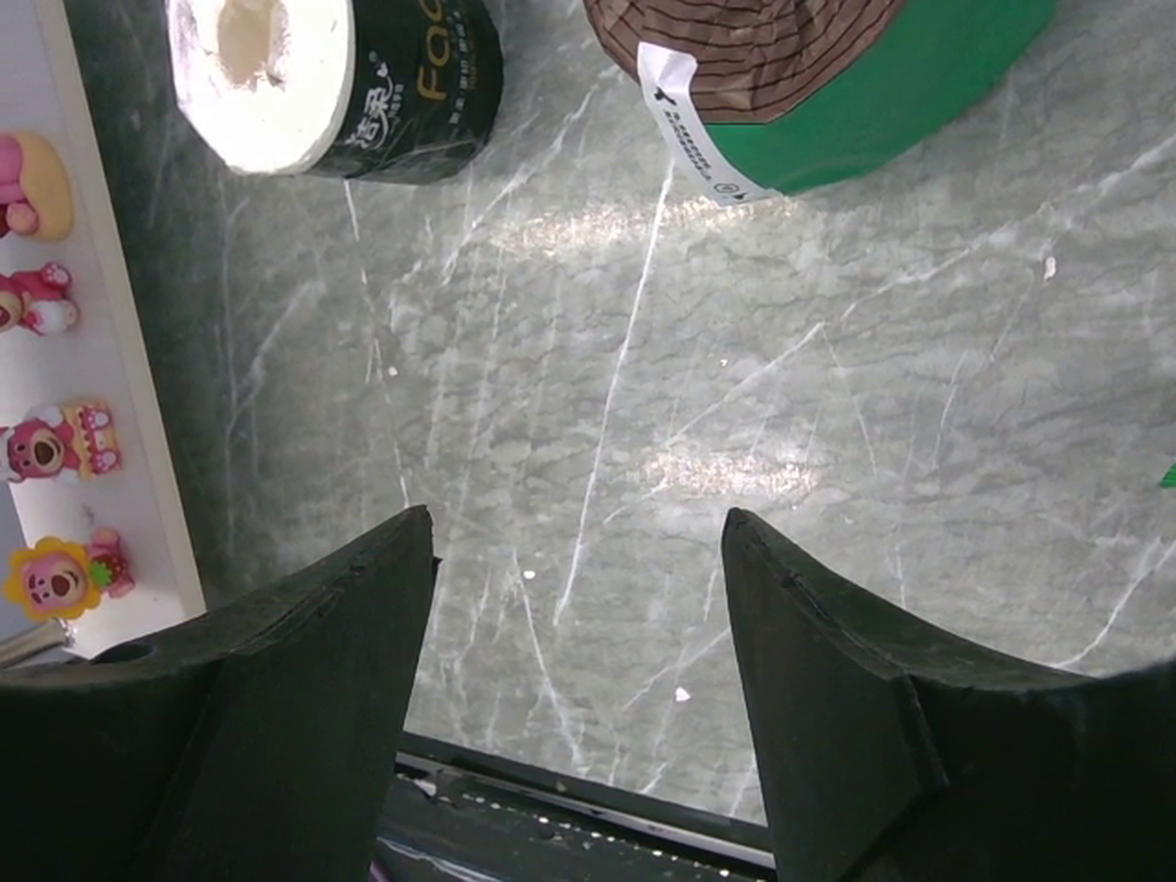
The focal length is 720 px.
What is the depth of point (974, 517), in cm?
29.5
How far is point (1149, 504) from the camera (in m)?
0.265
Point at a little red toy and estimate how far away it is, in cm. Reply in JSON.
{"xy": [33, 298], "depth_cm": 42.9}
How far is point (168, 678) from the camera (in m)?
0.062
